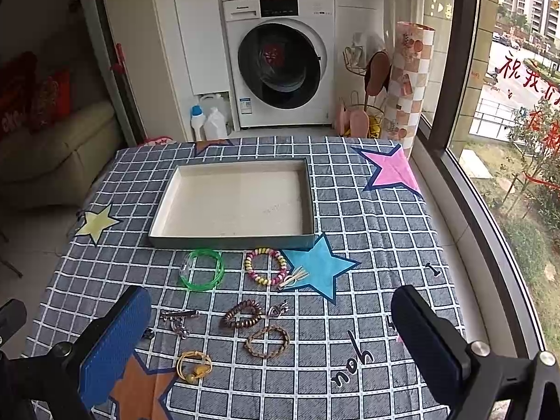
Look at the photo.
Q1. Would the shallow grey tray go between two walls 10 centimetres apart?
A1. No

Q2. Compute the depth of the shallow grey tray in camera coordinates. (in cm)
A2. 55.4 centimetres

